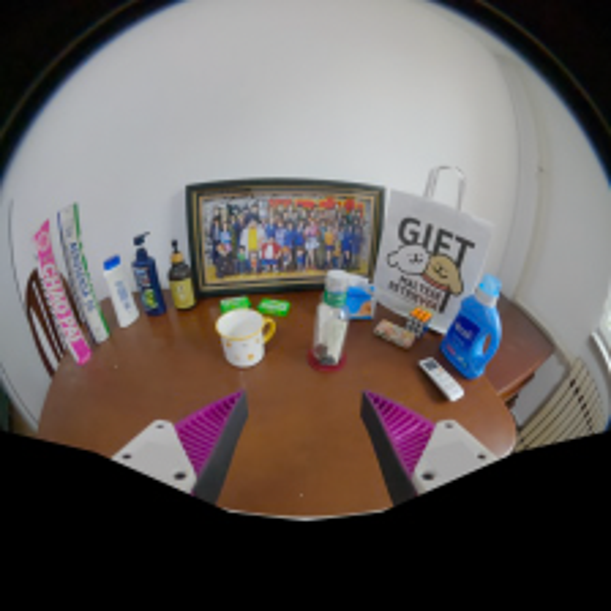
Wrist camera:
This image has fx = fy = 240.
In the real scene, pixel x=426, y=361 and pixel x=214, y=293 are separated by 24.3 inches, point to point.
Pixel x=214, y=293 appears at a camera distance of 27.0 inches.
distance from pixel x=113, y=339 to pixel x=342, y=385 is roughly 24.0 inches
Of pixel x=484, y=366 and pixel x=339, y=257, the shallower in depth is pixel x=484, y=366.
